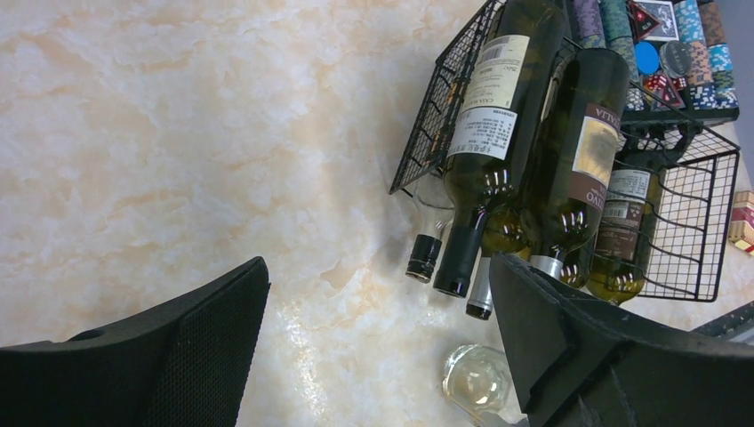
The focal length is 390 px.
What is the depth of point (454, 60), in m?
0.483
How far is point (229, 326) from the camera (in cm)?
10.8
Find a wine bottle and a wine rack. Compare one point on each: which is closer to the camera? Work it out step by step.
Wine bottle: pixel (501, 108), depth ≈ 33.2 cm
Wine rack: pixel (671, 131), depth ≈ 59.8 cm
Comparison: 33.2 < 59.8
Answer: wine bottle
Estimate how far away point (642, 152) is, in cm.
53.9
